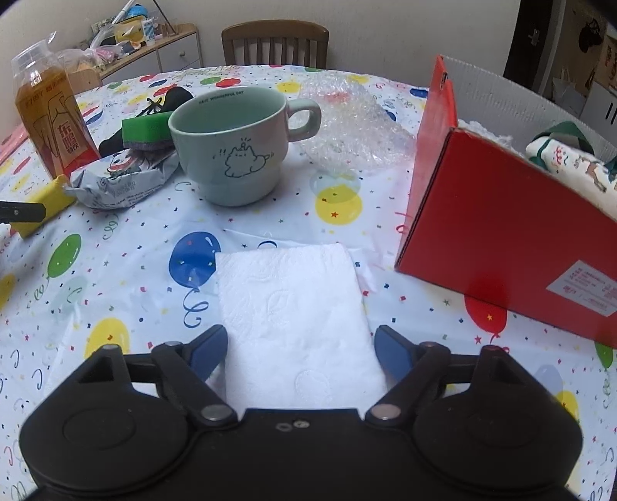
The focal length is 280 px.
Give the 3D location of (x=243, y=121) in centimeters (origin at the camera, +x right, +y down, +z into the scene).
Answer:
(-5.2, -12.4, 22.6)

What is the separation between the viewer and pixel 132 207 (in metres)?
0.227

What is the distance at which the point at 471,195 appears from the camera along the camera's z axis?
0.117 m

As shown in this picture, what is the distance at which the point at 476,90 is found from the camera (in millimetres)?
220

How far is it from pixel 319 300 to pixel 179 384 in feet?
0.372

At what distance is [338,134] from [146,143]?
7.73 inches

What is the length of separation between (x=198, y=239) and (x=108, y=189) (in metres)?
0.100

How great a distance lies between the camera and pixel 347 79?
15.76 inches

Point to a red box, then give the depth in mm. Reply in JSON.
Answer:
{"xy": [501, 231], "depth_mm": 122}

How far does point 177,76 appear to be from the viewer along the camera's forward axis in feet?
1.514

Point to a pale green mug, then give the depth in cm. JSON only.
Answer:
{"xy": [231, 150], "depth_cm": 17.0}

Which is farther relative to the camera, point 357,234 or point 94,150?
point 94,150

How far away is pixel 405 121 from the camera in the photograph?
0.320 meters

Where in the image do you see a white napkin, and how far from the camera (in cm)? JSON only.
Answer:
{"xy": [292, 308], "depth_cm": 16.8}

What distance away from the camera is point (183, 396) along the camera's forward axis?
0.061 m

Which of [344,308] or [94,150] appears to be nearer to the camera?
[344,308]

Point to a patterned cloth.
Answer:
[570, 165]

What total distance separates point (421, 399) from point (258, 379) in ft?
0.328

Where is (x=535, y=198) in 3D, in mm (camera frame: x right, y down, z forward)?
(106, -29, 96)

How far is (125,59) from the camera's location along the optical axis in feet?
2.006

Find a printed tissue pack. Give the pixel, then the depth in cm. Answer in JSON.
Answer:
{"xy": [123, 180], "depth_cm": 20.8}

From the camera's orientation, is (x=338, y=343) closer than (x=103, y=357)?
No

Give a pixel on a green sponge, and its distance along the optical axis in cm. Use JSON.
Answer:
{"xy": [146, 127], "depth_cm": 19.5}
